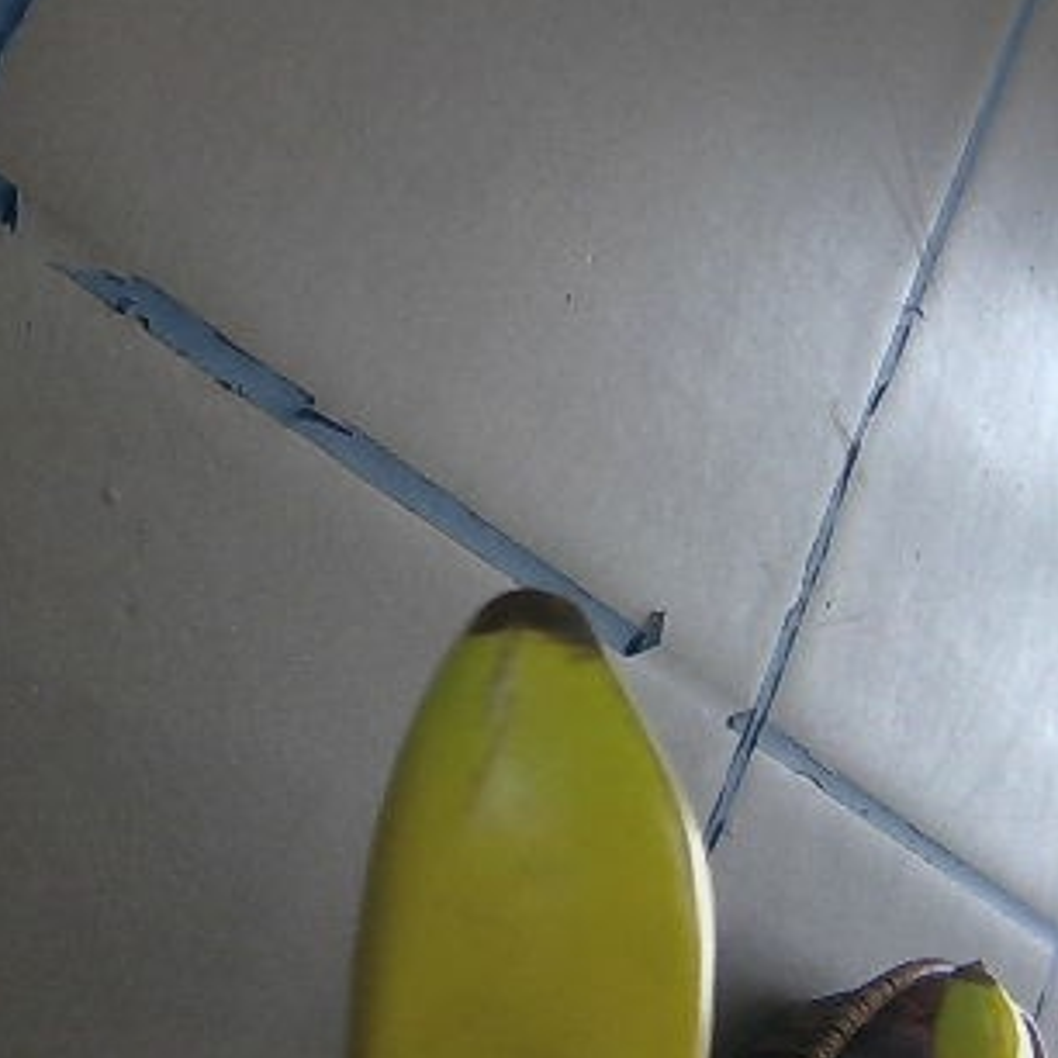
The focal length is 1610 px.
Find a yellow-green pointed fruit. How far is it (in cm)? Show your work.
Position in the image: (527, 1038)
Opposite edges: (371, 880), (706, 905)
Apparent size = √((706 − 371)² + (905 − 880)²) = 336 px
True size ≈ 2.8 cm
Depth = focal length × true size ÷ apparent size = 1610 × 2.8 ÷ 336 = 13.4 cm
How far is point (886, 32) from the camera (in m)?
0.581
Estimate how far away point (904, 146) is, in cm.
60.4
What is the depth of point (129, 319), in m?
0.357
